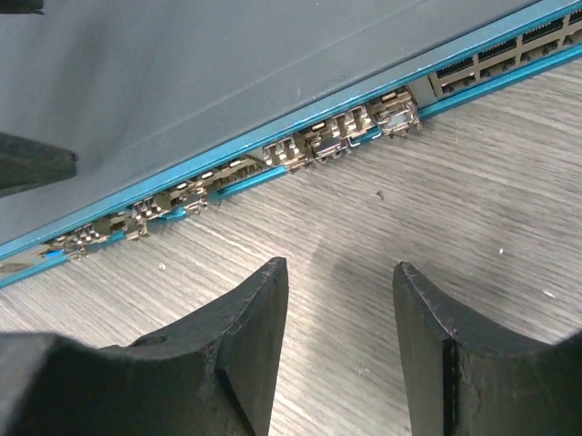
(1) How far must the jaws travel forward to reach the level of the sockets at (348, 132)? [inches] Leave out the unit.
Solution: 1.3
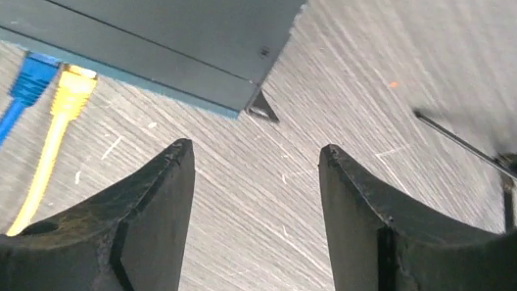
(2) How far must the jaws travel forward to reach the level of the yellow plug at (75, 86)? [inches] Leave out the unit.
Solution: 1.3
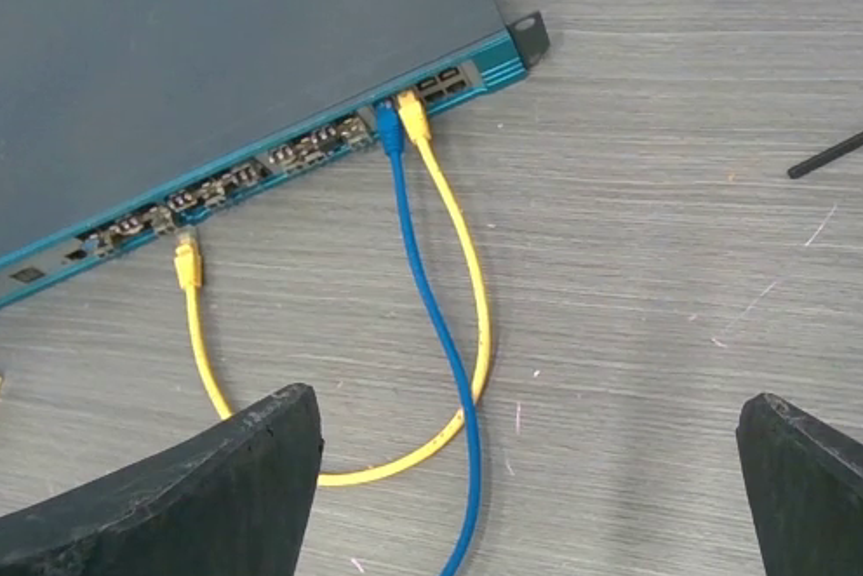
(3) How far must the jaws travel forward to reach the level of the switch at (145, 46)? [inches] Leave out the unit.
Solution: 13.9
